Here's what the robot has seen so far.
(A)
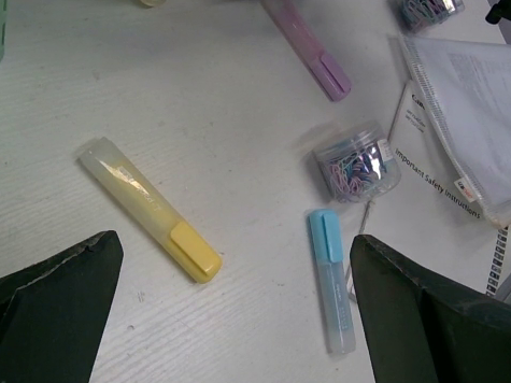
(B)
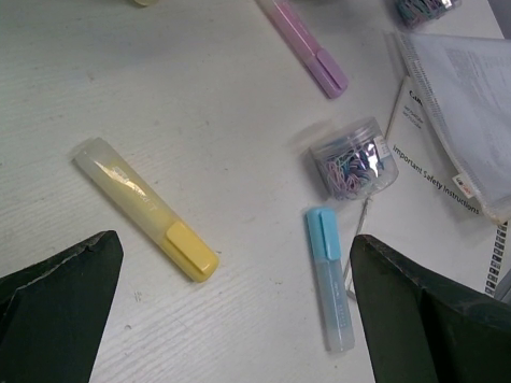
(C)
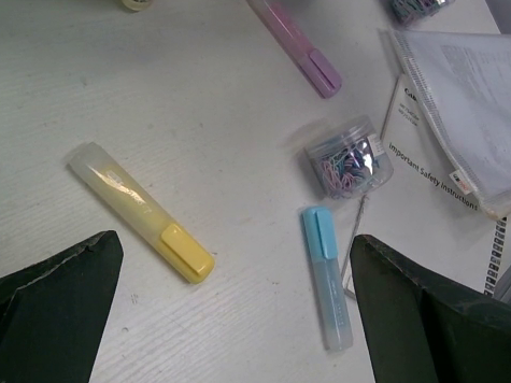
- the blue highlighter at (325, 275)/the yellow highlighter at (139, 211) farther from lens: blue highlighter
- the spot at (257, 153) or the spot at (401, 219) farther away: spot at (401, 219)
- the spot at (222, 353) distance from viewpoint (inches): 12
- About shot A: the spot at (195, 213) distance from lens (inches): 12
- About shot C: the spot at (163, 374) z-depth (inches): 11
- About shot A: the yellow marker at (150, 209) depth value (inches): 11
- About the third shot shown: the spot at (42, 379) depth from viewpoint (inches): 4
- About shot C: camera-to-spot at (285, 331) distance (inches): 13
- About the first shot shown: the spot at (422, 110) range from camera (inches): 18
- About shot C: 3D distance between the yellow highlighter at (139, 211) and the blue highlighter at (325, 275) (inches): 6
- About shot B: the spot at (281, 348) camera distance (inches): 13
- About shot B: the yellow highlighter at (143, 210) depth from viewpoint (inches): 11
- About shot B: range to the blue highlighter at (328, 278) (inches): 14
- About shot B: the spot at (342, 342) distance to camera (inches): 13
